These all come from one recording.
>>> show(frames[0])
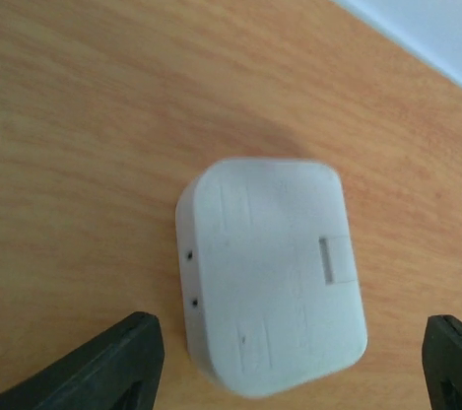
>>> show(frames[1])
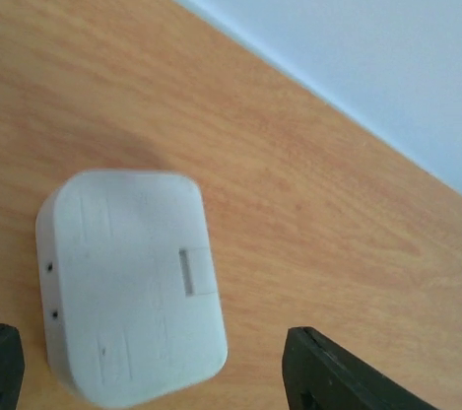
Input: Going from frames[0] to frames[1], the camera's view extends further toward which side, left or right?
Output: right
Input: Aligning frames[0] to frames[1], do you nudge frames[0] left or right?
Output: left
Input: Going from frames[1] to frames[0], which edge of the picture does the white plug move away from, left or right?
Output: left
